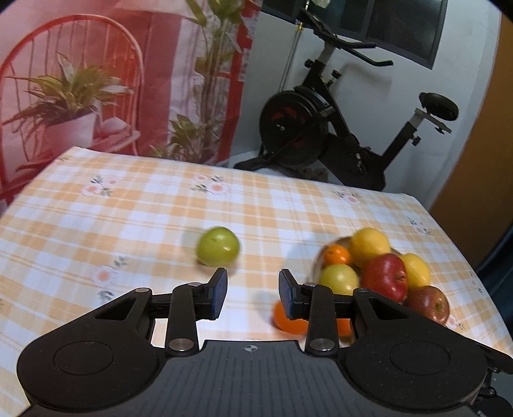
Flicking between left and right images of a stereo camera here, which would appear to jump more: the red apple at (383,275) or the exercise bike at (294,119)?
The red apple.
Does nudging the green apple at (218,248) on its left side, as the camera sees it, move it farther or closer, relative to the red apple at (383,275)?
Closer.
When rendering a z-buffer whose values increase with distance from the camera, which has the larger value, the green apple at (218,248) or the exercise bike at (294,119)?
The exercise bike.
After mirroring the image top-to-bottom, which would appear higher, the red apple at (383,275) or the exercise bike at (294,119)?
The red apple.
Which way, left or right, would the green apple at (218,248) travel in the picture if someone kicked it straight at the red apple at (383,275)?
Right.
